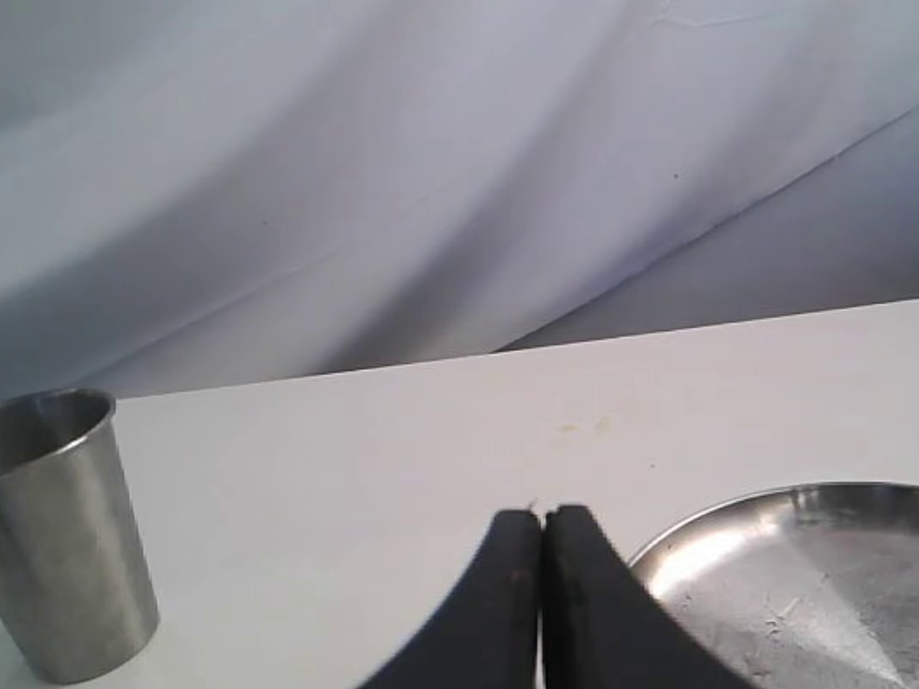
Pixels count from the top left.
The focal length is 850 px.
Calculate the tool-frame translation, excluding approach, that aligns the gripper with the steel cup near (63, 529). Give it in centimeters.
left: 19.9 cm and down: 11.4 cm

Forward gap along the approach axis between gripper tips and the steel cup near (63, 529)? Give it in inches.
8.4 in

